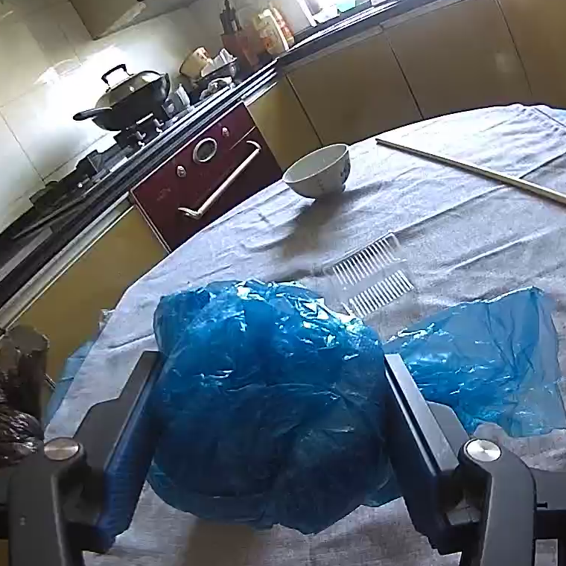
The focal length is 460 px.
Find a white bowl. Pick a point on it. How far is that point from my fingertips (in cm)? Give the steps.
Where the fingertips would meet: at (269, 366), depth ≈ 12.9 cm
White bowl: at (322, 173), depth ≈ 67.4 cm
Ahead = object depth - fingertip depth = 67.4 - 12.9 = 54.5 cm
Right of the fingertips ≈ 8.5 cm
Down from the fingertips ≈ -13.5 cm
Total distance = √(ahead² + right² + down²) = √(54.5² + 8.5² + (-13.5)²) = 56.8 cm
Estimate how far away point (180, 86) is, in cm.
201.8
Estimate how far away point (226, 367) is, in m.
0.107
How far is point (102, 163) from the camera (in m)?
1.207
